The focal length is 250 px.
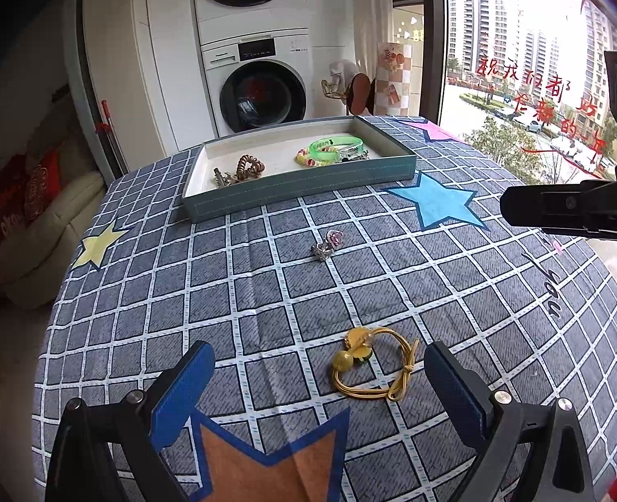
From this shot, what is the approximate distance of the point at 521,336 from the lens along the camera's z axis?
0.463ft

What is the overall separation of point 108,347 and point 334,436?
0.677ft

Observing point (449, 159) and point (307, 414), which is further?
point (449, 159)

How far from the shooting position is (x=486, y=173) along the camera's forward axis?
32.6cm

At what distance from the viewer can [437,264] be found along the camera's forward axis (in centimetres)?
20.3

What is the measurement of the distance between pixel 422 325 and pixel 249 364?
125 millimetres

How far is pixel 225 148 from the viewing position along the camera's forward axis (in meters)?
0.417

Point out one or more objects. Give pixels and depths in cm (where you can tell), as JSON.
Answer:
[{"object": "multicoloured bead bracelet", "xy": [307, 160]}, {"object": "silver metal hair clip", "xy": [220, 178], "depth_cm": 33.3}, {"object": "brown spiral hair coil", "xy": [247, 165]}, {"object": "orange star", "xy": [258, 474], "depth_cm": 10.2}, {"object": "white front-loading washing machine", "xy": [266, 86], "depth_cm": 110.8}, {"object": "pink heart-shaped stone", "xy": [335, 238], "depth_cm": 22.6}]

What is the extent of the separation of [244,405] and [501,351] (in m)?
0.186

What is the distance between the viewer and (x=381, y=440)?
11.2cm

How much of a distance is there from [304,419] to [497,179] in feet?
1.382

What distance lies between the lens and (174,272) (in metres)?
0.225

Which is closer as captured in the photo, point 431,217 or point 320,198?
point 431,217

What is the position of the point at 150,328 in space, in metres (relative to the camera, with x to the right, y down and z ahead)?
(-0.137, 0.063, 0.181)

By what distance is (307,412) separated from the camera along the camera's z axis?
13.0 centimetres

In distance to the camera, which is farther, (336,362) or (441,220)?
(441,220)

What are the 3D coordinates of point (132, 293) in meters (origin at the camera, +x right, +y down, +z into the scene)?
(-0.180, 0.039, 0.210)

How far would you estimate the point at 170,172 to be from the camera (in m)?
0.416
